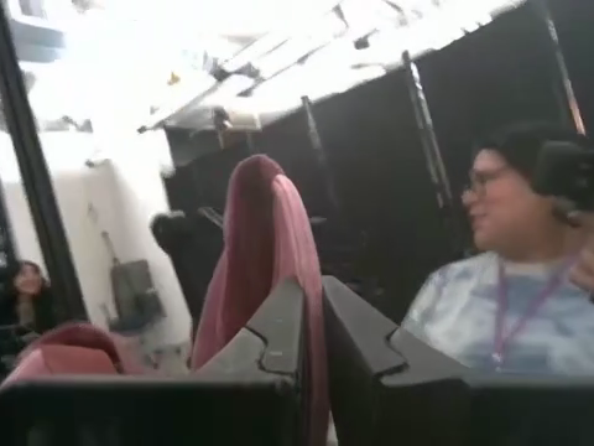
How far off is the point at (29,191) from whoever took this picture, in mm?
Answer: 618 millimetres
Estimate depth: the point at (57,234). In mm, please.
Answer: 632 millimetres
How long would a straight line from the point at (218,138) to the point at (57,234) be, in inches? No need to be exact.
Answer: 131 inches
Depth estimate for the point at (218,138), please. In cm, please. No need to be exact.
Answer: 384 centimetres
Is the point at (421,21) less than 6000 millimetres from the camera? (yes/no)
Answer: yes
